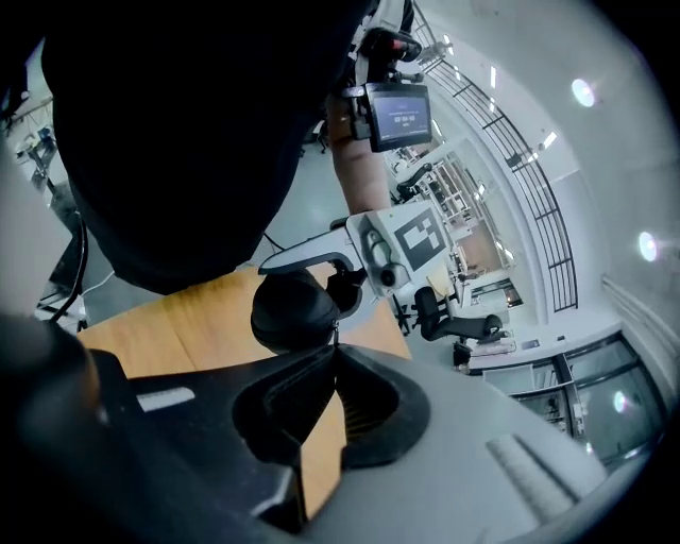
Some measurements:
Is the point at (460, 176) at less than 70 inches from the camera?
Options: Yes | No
No
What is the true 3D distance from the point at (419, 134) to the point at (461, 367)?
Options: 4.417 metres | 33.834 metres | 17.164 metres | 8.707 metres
4.417 metres
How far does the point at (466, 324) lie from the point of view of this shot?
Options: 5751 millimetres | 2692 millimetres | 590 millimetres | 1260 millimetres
1260 millimetres
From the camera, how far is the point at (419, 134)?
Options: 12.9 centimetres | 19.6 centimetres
19.6 centimetres
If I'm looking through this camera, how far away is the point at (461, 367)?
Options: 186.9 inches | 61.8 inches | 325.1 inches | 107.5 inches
107.5 inches
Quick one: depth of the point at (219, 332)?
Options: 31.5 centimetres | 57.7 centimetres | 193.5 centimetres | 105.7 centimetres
31.5 centimetres
